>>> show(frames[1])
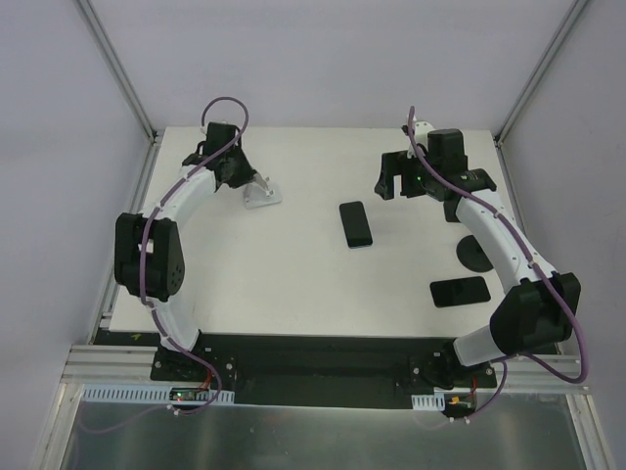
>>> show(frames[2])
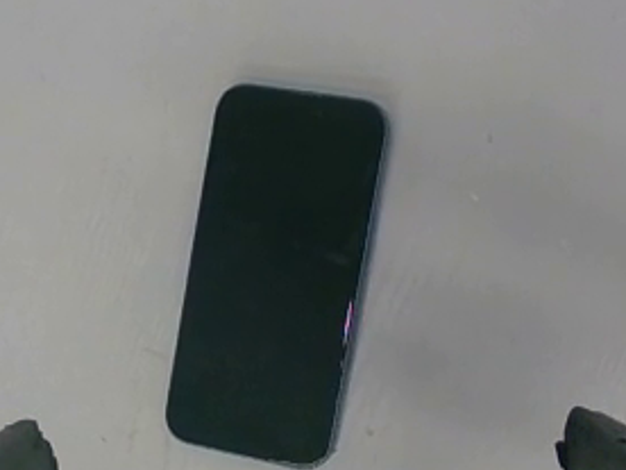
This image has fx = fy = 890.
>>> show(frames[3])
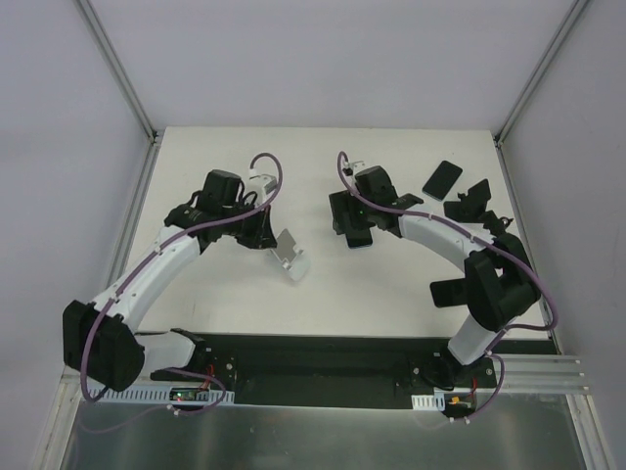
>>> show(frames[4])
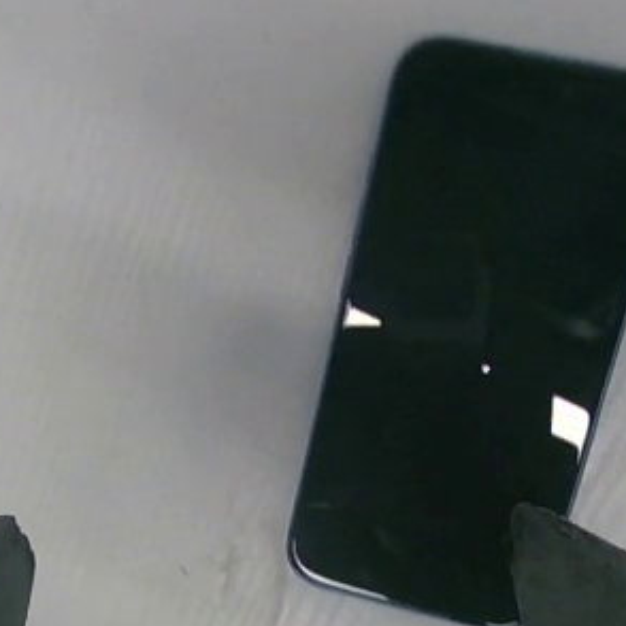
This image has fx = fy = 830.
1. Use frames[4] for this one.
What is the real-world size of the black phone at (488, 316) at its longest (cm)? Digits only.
14.4
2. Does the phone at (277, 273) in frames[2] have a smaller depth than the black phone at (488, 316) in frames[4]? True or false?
False
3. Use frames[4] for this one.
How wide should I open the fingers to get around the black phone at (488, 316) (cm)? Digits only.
7.0
